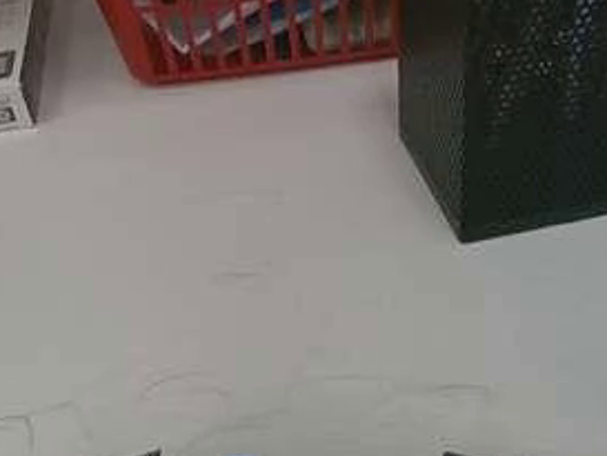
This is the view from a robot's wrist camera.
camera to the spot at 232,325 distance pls The camera is 276 mm from the spot at 232,325.
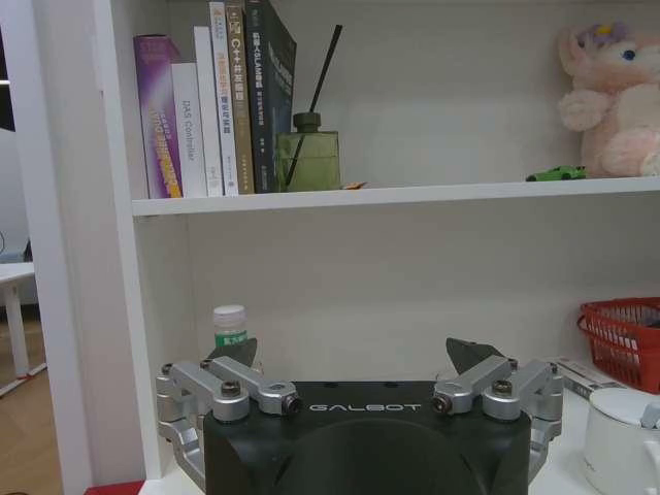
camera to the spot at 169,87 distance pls The camera is 510 mm from the spot at 169,87.
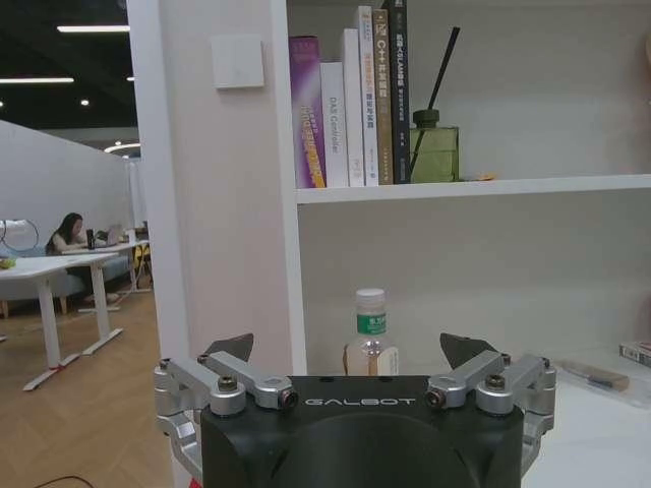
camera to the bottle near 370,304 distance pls The camera is 542 mm from the bottle near 370,304.
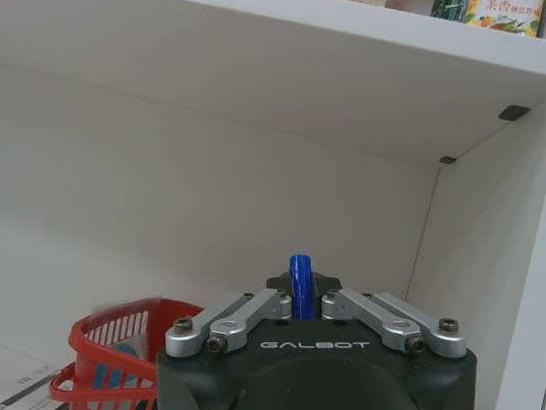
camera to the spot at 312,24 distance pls The camera is 199 mm from the spot at 312,24.
